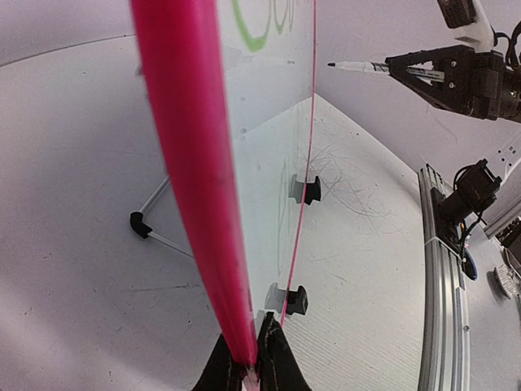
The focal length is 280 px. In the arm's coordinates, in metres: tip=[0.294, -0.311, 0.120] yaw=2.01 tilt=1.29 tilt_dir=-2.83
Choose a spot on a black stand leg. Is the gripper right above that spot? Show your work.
Black stand leg: pixel (142, 223)
Where the gripper would land: (187, 371)
Gap right in the image: about -0.059 m
Gap up in the image: about 0.113 m
Image right, in the arm's axes = (cos(yaw), sin(yaw)) = (cos(2.01), sin(2.01)) = (-0.425, 0.905)
Image up, in the arm's axes = (-sin(yaw), cos(yaw)) = (-0.905, -0.425)
Move = gap right * image right + gap up * image up = -0.059 * (-0.425, 0.905) + 0.113 * (-0.905, -0.425) = (-0.077, -0.101) m
Target = tip + move = (0.294, -0.311) + (-0.077, -0.101) = (0.217, -0.412) m
Distance to move = sqrt((-0.077)^2 + (-0.101)^2) = 0.127 m
Lined up (within 0.02 m)? 0.127 >= 0.02, so no
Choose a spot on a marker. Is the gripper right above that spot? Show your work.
Marker: pixel (358, 66)
Where the gripper would land: (187, 371)
Gap right in the image: about 0.080 m
Gap up in the image: about 0.218 m
Image right, in the arm's axes = (cos(yaw), sin(yaw)) = (cos(2.01), sin(2.01)) = (-0.425, 0.905)
Image up, in the arm's axes = (-sin(yaw), cos(yaw)) = (-0.905, -0.425)
Move = gap right * image right + gap up * image up = 0.080 * (-0.425, 0.905) + 0.218 * (-0.905, -0.425) = (-0.231, -0.020) m
Target = tip + move = (0.294, -0.311) + (-0.231, -0.020) = (0.063, -0.331) m
Distance to move = sqrt((-0.231)^2 + (-0.020)^2) = 0.232 m
Lined up (within 0.02 m)? 0.232 >= 0.02, so no
